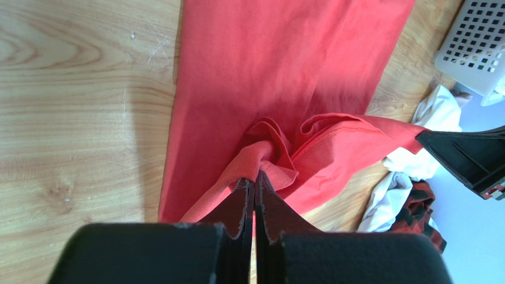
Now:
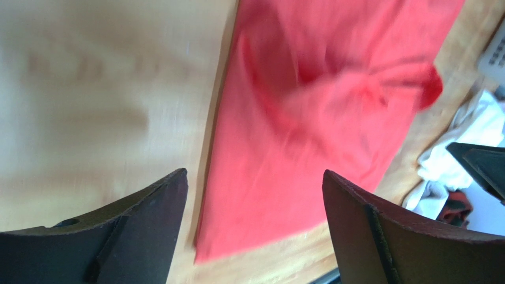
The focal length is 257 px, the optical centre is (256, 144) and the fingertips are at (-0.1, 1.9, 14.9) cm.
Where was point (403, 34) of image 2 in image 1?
[357, 29]
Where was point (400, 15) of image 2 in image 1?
[352, 11]
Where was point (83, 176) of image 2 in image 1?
[24, 165]
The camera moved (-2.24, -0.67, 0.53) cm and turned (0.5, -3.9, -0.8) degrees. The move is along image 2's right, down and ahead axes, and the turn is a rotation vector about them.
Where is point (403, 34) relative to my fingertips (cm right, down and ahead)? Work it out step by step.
Match in image 1: (357, 29)
Lens distortion: small
With the camera's turn undone = (357, 29) rotated by (-0.5, 3.9, 0.8) degrees = (379, 30)
Shift in x = 379 − 403 = -24 px
Pixels from centre = 379 − 256 = 123 px
Depth = (focal length × move right − pixels from centre × move ahead) / shift = (257 × (-2.24) − 123 × 0.53) / (-24) = (-575.68 − 65.19) / (-24) = -640.87 / (-24) = 26.7 cm
Right of the camera ≈ 15.5 cm
Down from the camera ≈ -11.6 cm
From the fingertips = (right, down, depth) − fingertips = (15.5, -11.6, 26.7) − (-0.1, 1.9, 14.9) = (15.6, -13.5, 11.8) cm
Between the fingers? no
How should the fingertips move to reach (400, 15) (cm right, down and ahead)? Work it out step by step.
Match in image 1: (352, 11)
Lens distortion: small
With the camera's turn undone = (352, 11) rotated by (-0.5, 3.9, 0.8) degrees = (374, 12)
Shift in x = 374 − 400 = -26 px
Pixels from centre = 374 − 256 = 118 px
Depth = (focal length × move right − pixels from centre × move ahead) / shift = (257 × (-2.24) − 118 × 0.53) / (-26) = (-575.68 − 62.54) / (-26) = -638.22 / (-26) = 24.5 cm
Right of the camera ≈ 14.0 cm
Down from the camera ≈ -12.4 cm
From the fingertips = (right, down, depth) − fingertips = (14.0, -12.4, 24.5) − (-0.1, 1.9, 14.9) = (14.1, -14.3, 9.6) cm
Between the fingers? no
